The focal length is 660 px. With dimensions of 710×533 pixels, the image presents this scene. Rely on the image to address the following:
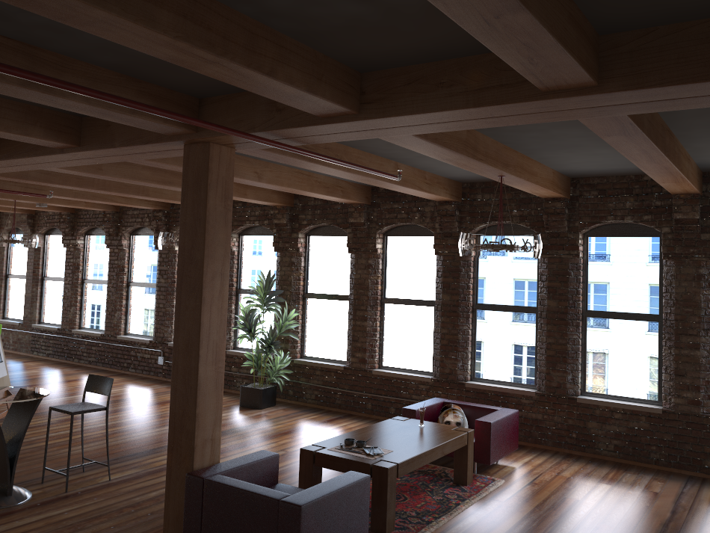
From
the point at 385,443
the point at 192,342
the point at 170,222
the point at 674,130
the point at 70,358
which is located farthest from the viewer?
the point at 70,358

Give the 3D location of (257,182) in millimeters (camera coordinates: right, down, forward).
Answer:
(-1156, -992, 7797)

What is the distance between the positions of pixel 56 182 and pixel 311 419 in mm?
4756

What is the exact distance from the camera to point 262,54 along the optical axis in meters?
3.39

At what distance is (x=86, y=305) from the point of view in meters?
13.9

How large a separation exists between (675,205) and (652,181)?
0.45 meters

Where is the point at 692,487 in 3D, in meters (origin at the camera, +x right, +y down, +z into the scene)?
(3.52, 2.30, 7.07)

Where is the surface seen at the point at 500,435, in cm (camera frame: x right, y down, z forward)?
(157, 182, 727)

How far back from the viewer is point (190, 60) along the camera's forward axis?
3.20 meters

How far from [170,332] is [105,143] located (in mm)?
7171

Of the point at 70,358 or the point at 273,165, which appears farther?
the point at 70,358

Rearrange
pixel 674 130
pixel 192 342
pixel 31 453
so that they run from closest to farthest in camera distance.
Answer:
1. pixel 192 342
2. pixel 674 130
3. pixel 31 453

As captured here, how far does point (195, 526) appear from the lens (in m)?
4.87

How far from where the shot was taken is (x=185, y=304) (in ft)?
17.0

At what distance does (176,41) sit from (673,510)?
6073 mm

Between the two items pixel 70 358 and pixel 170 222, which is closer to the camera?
pixel 170 222

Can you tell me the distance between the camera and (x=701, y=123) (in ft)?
17.1

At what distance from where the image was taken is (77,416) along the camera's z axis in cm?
918

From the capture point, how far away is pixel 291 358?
10695 millimetres

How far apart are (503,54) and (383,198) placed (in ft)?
22.3

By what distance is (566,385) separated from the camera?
8.29 m

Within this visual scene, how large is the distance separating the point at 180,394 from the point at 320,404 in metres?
5.34
